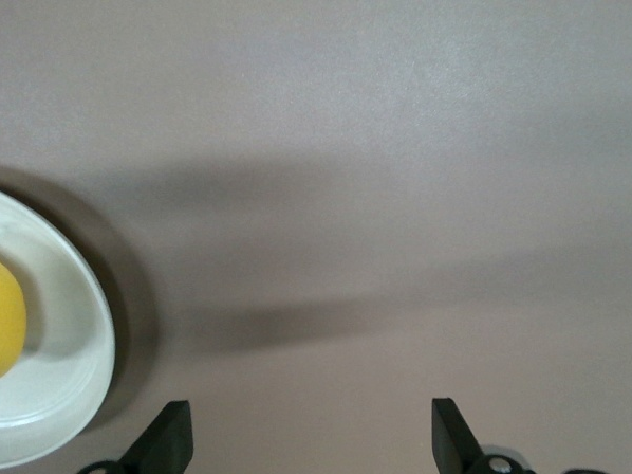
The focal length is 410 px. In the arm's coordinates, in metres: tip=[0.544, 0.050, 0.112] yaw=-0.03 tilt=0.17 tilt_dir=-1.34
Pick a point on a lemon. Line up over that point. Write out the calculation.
Lemon: at (7, 318)
Spot straight below the gripper: (313, 296)
Error right in the picture ≈ -0.175 m
Error up in the picture ≈ 0.006 m, ignoring height (the point only appears below the landing spot because of the viewpoint)
Picture right, in the arm's axes = (cos(yaw), sin(yaw)) = (cos(-0.03), sin(-0.03)) = (1.000, -0.030)
Picture up, in the arm's axes = (-sin(yaw), cos(yaw)) = (0.030, 1.000)
Move = error right × picture right + error up × picture up = -0.175 × (1.000, -0.030) + 0.006 × (0.030, 1.000) = (-0.175, 0.011) m
Goal = tip + move = (0.544, 0.050) + (-0.175, 0.011) = (0.369, 0.061) m
Length of the move = √((-0.175)² + 0.011²) = 0.175 m
Lined up to begin with (within 0.02 m)? 0.175 ≥ 0.02, so no
